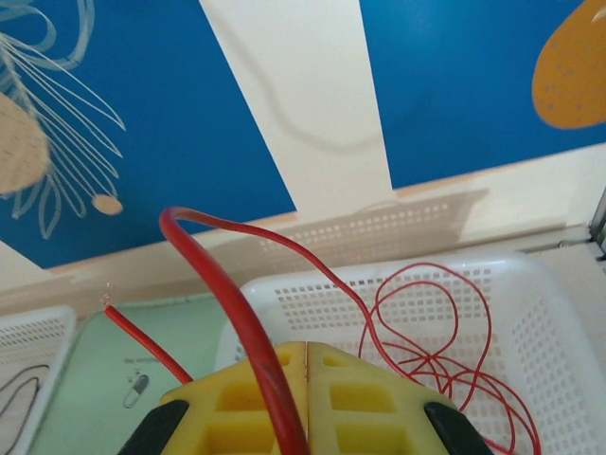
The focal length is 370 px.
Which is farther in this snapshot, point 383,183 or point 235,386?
point 383,183

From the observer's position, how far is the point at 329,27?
1.032 ft

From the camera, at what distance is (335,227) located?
510mm

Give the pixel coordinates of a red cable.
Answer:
(222, 284)

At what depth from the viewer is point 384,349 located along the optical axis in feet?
1.507

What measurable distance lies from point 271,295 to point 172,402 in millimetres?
405

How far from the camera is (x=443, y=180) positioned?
1.471 ft

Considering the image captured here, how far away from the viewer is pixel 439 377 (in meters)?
0.419

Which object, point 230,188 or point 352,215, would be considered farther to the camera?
point 352,215

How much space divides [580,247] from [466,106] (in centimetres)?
26.9

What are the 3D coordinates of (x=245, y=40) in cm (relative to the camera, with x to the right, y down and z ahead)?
(-4.8, -16.2, 32.1)

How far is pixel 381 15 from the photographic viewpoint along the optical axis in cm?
30.7

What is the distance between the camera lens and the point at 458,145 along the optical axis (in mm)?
409

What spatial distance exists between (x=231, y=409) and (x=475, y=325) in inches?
17.16

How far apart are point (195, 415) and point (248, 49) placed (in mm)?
328

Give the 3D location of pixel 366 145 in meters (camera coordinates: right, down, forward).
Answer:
(0.072, -0.090, 0.408)

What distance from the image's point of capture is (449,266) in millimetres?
401

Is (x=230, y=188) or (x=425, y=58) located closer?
(x=425, y=58)
